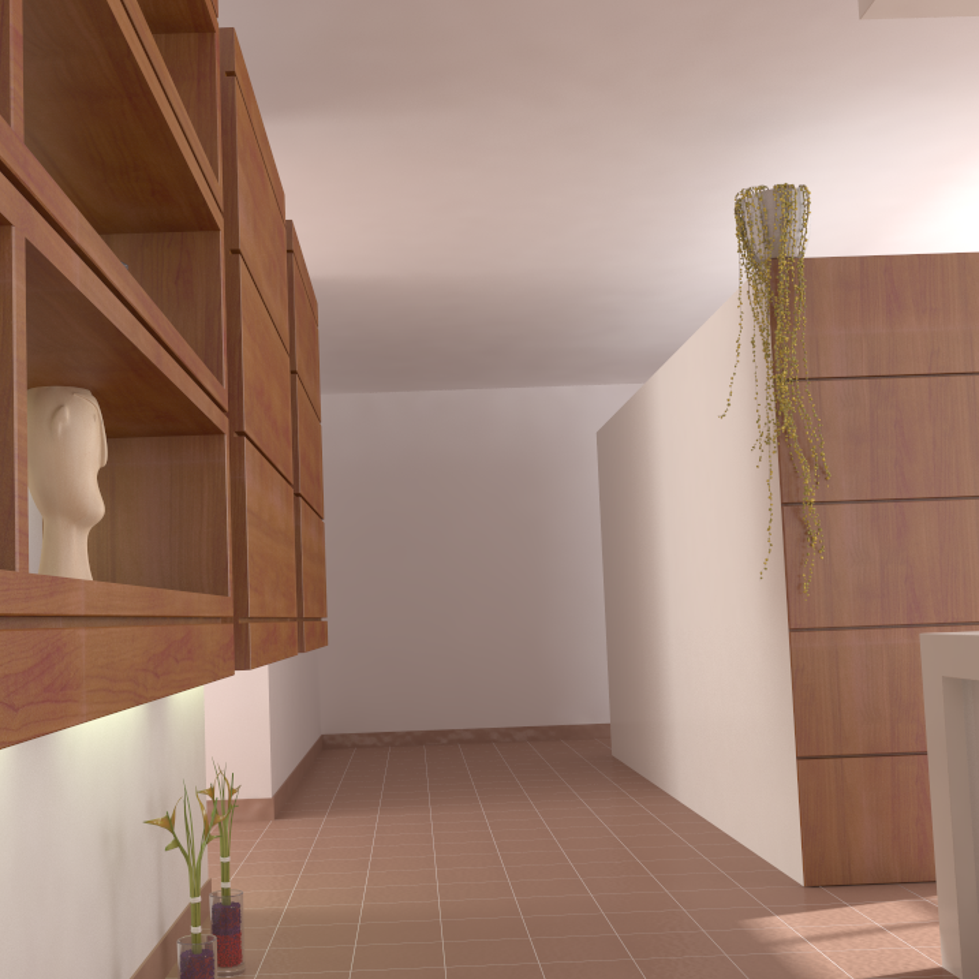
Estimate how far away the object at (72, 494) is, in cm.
156.6
